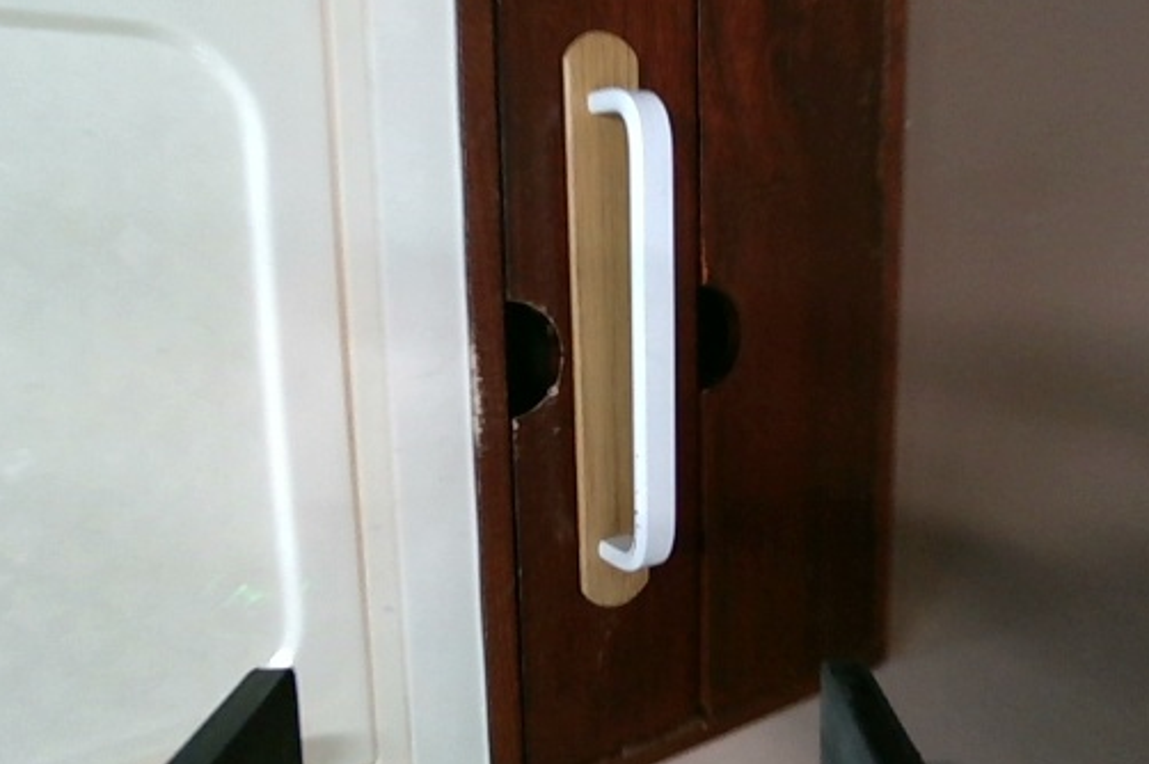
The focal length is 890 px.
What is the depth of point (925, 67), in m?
0.375
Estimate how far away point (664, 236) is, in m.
0.292
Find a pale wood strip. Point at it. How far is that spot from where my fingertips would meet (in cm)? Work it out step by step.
Where the fingertips would meet: at (554, 635), depth ≈ 16.3 cm
Pale wood strip: at (605, 321), depth ≈ 31.7 cm
Forward = object depth − fingertip depth = 31.7 − 16.3 = 15.4 cm
Right of the fingertips ≈ 0.7 cm
Down from the fingertips ≈ -6.3 cm
Total distance = √(forward² + right² + down²) = √(15.4² + 0.7² + (-6.3)²) = 16.7 cm
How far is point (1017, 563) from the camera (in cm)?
36.5
